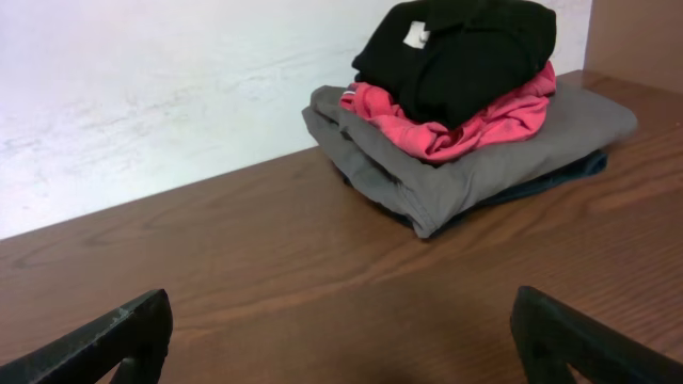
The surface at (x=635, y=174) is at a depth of 14.4 inches.
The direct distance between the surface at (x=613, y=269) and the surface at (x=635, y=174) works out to 6.1 inches.
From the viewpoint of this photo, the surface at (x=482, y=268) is 12.2 inches away.
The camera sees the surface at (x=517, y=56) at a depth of 12.6 inches.
